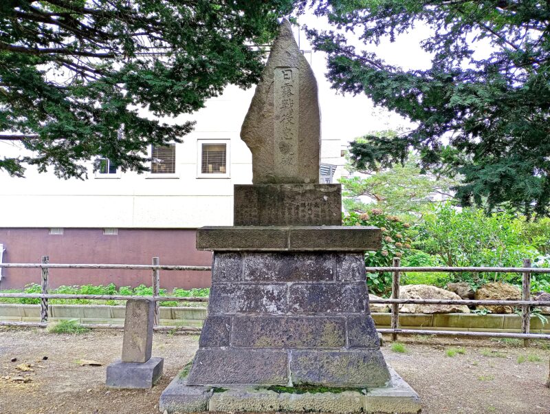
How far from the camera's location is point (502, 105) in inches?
205

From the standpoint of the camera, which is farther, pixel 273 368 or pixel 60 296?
pixel 60 296

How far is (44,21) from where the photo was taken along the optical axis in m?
4.93

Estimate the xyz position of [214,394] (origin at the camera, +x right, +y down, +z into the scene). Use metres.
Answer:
(-0.46, 1.42, 3.05)

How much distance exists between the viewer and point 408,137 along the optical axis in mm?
6289

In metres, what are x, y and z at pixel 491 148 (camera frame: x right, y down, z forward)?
(3.06, -0.83, 5.69)

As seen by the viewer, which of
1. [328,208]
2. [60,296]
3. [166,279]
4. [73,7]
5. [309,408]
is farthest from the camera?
[166,279]

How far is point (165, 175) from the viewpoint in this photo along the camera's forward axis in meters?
10.5

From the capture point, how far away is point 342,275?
330 centimetres

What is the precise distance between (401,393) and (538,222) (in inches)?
391

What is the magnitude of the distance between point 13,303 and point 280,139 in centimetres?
781

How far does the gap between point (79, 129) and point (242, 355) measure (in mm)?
3489

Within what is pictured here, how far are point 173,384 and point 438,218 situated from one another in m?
6.91

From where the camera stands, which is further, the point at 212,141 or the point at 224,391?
the point at 212,141

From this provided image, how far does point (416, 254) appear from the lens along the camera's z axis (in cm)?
922

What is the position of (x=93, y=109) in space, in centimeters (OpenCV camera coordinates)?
(-243, -131, 541)

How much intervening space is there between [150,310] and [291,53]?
2.94 metres

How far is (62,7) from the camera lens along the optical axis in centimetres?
530

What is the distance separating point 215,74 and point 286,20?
62.7 inches

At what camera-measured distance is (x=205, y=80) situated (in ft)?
17.4

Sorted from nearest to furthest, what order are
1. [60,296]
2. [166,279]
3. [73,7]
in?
[73,7]
[60,296]
[166,279]

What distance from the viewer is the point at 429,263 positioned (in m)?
8.86

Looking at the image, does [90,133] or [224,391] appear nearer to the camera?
[224,391]
